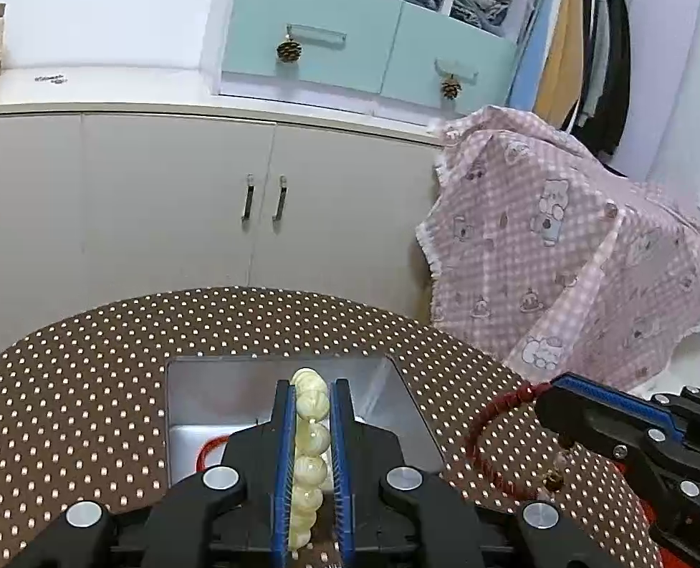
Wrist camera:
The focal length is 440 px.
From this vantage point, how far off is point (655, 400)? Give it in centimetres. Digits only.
14.2
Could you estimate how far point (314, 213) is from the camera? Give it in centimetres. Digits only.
95.5
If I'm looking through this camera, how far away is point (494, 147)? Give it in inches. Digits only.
36.9
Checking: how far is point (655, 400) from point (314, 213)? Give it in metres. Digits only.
0.860
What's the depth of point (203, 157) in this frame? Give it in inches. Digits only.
31.0
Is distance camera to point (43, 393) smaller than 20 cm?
no
